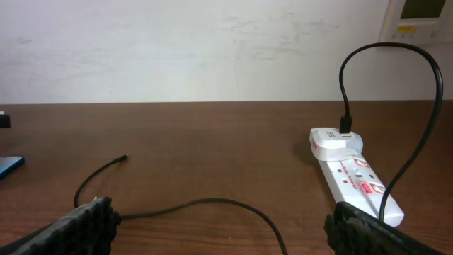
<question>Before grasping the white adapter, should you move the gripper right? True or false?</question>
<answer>True</answer>
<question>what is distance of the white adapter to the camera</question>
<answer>30.1 cm</answer>
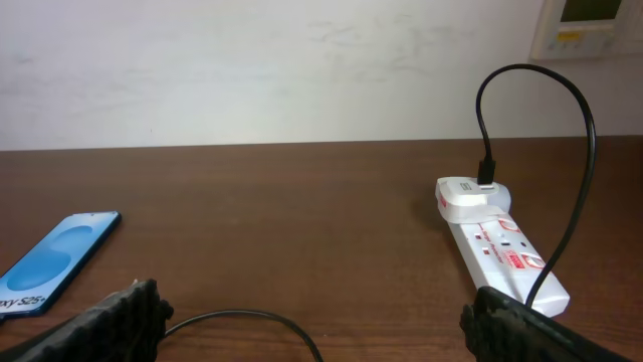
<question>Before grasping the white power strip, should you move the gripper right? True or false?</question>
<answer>True</answer>
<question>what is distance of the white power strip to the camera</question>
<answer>30.2 cm</answer>
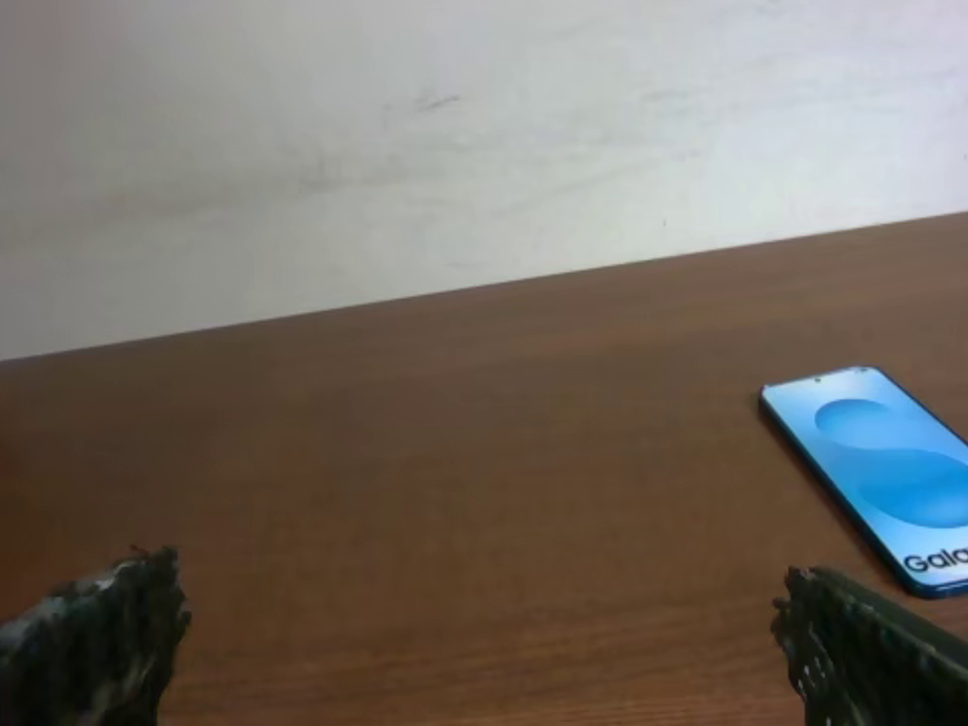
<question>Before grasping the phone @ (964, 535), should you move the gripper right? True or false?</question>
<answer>True</answer>
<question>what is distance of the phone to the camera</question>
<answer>28.4 cm</answer>
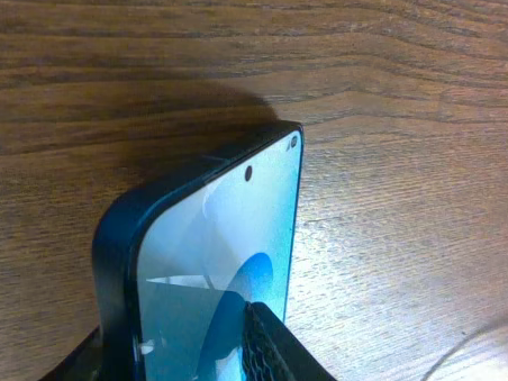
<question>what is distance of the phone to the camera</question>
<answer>6.9 cm</answer>
